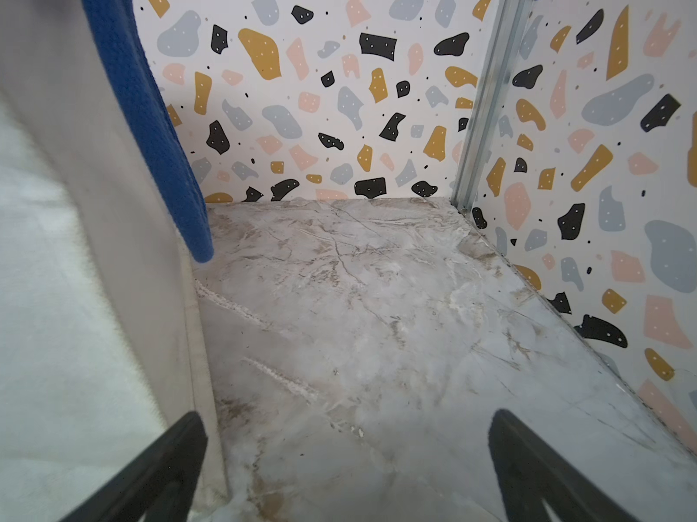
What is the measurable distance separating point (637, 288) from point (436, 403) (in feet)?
0.769

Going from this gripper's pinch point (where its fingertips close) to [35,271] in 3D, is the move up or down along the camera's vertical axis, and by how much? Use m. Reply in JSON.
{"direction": "up", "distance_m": 0.047}

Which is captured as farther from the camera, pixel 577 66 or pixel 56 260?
pixel 577 66

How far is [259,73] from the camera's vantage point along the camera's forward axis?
0.404 m

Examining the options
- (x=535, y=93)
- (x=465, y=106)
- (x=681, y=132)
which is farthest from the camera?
(x=465, y=106)

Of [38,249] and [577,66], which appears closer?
[38,249]

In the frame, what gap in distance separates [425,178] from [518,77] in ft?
0.602

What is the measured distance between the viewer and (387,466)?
0.179 meters

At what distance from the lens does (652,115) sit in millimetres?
263

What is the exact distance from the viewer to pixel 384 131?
469 millimetres

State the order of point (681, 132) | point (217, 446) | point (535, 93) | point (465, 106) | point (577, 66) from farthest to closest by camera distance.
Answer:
1. point (465, 106)
2. point (535, 93)
3. point (577, 66)
4. point (681, 132)
5. point (217, 446)

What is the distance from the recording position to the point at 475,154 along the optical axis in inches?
19.15

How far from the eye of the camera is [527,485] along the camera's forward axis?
7.8 centimetres

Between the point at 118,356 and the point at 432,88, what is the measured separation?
19.27 inches

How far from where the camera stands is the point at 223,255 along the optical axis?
13.48 inches

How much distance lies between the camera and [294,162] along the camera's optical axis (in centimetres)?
47.5

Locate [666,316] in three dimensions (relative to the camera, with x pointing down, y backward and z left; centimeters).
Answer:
(4.6, -25.7, -28.0)

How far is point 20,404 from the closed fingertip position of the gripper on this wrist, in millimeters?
112

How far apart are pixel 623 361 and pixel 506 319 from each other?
129mm

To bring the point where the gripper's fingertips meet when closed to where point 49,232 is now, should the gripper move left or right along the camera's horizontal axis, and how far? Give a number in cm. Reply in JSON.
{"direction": "left", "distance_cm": 7.6}

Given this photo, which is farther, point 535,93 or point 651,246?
point 535,93

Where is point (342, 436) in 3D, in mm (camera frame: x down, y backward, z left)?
(107, -193, 4)

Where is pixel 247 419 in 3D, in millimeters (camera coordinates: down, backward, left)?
(99, -198, 68)

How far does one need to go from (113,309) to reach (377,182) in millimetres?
465

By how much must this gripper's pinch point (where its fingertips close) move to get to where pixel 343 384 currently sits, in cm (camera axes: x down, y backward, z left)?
(3.7, -12.6, 0.4)

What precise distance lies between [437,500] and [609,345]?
0.872 ft

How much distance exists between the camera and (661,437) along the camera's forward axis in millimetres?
202
